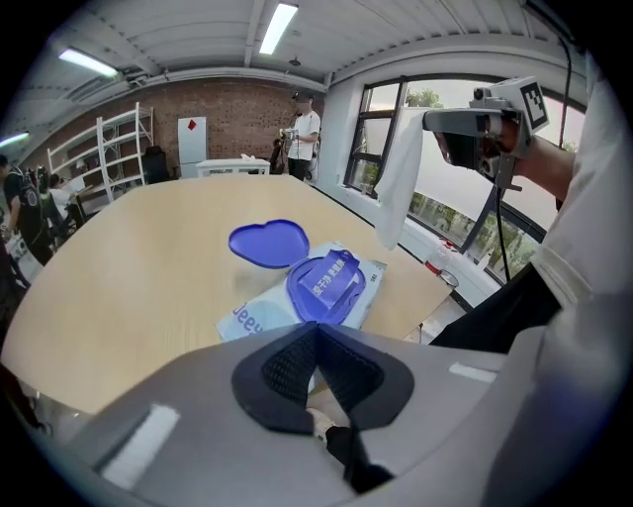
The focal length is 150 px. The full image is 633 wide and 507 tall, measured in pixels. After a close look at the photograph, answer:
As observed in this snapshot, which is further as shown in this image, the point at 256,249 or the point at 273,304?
the point at 256,249

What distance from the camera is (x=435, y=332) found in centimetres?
100.5

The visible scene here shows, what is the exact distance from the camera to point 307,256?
0.200 metres

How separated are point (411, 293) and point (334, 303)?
0.175 metres

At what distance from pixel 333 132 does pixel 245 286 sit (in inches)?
150.91

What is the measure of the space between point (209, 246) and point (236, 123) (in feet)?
12.795

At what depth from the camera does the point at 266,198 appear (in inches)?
19.54

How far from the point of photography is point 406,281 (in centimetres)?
25.6

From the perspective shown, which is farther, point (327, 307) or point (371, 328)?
point (371, 328)

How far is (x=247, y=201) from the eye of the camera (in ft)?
1.480

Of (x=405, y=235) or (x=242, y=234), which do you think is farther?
(x=405, y=235)

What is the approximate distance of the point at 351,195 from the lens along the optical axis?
2731 millimetres

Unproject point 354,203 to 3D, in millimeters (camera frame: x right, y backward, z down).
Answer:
(724, -2684, -908)

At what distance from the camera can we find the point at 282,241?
0.208 metres

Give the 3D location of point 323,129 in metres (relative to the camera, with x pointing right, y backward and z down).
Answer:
(0.199, -3.136, -3.085)

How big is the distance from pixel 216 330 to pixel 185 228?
285mm

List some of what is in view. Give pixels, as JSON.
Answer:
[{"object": "white wet wipe", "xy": [397, 183]}]

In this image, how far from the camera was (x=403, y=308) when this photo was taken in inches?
8.14
